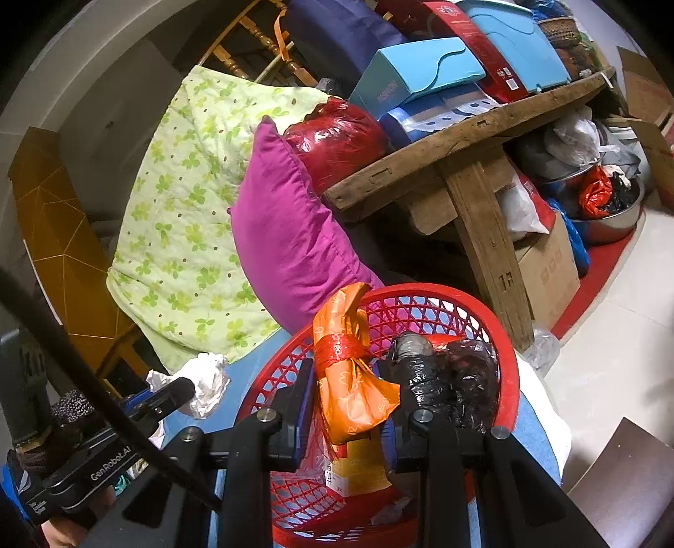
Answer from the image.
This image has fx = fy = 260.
The distance between the camera and point (361, 166) comes out to 39 cm.
A straight line from point (361, 166) to point (395, 106) would be 15 cm long.
The offset in depth of point (308, 125) relative to point (383, 489) is 22 cm.
